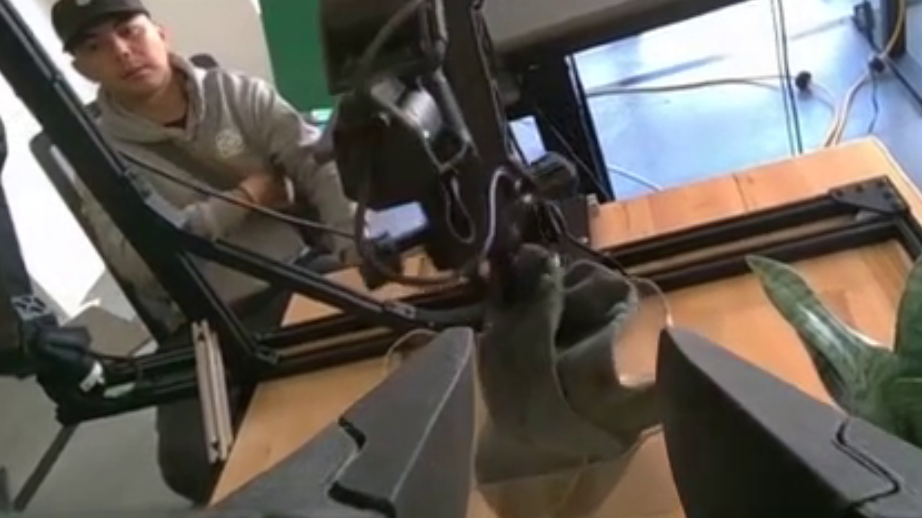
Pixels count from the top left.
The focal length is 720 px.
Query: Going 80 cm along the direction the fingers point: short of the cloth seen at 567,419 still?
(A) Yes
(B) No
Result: (B) No
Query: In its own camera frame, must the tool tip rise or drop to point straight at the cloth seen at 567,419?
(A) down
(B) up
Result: (A) down
